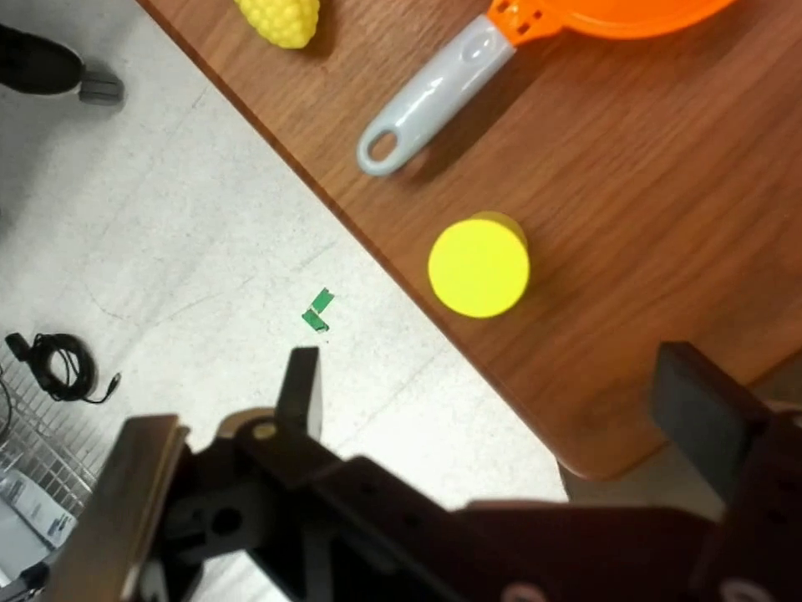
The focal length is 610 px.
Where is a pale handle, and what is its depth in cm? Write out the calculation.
Pixel: (459, 69)
Opposite edges: (362, 169), (498, 30)
Apparent size = √((498 - 362)² + (169 - 30)²) = 194 px
Real size ≈ 6.4 cm
Distance from the camera = focal length · real size / apparent size = 610 · 6.4 / 194 = 20.1 cm
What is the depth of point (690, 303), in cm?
22.6
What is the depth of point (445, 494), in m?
1.038
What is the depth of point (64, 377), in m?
1.227
